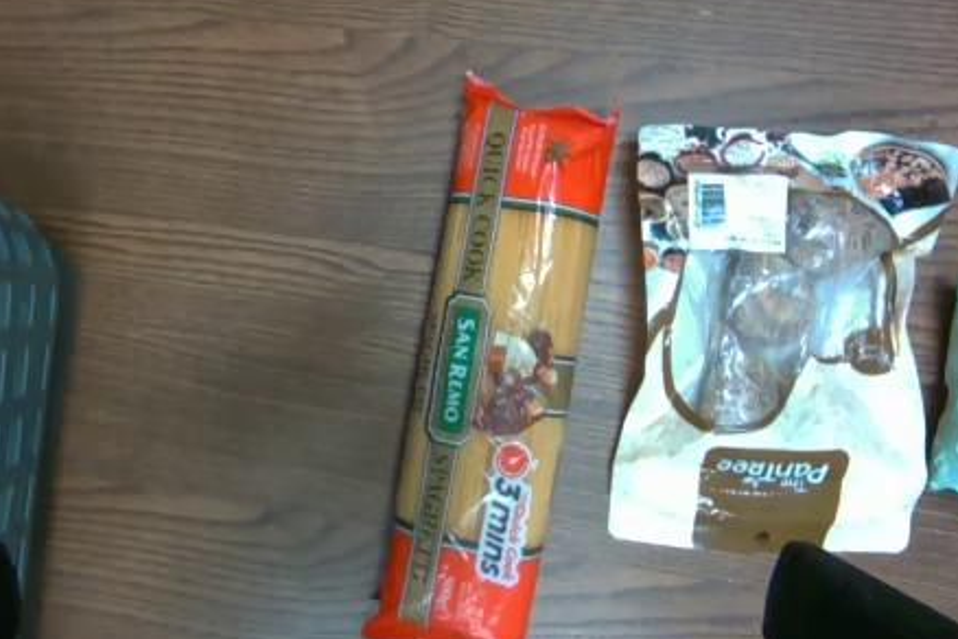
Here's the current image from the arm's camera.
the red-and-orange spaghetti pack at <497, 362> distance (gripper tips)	11 in
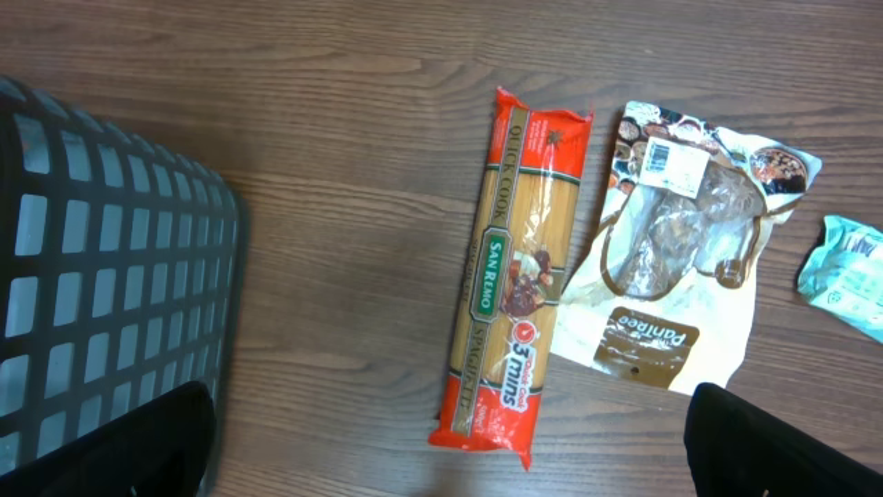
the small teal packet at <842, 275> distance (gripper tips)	17 in
